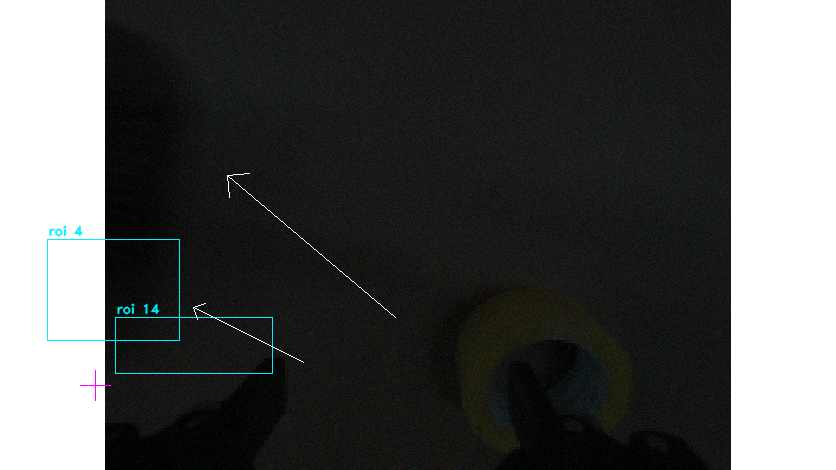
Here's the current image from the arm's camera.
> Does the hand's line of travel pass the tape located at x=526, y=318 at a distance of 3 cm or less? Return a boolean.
False
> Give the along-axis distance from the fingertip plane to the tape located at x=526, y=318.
7.1 cm
